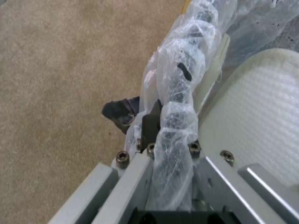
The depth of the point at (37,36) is 18.1 inches.
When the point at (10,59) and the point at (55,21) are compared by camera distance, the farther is the point at (55,21).
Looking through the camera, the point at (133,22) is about 22.9 inches away.
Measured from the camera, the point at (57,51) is 18.0 inches away.
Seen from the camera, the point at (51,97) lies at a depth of 15.9 inches.
